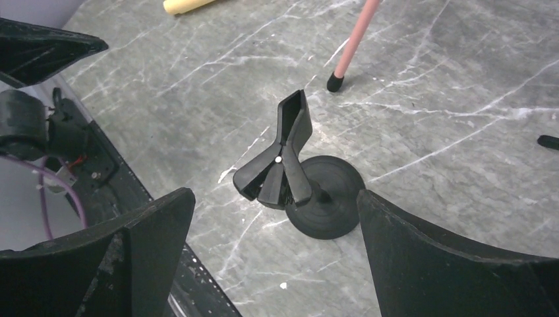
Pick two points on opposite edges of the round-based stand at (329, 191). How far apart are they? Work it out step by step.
Real size ≈ 10.7 cm
Edges: (313, 237), (342, 159)
Size in pixels = √((342 − 313)² + (237 − 159)²) = 83 px
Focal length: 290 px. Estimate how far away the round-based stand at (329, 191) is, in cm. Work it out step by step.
Distance = focal length × real size ÷ size in pixels = 290 × 10.7 ÷ 83 = 37.4 cm
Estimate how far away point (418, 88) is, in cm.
37.4
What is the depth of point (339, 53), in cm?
41.2
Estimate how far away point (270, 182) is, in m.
0.176
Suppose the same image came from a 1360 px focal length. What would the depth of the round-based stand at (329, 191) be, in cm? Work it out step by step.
Distance = focal length × real size ÷ size in pixels = 1360 × 10.7 ÷ 83 = 175.3 cm
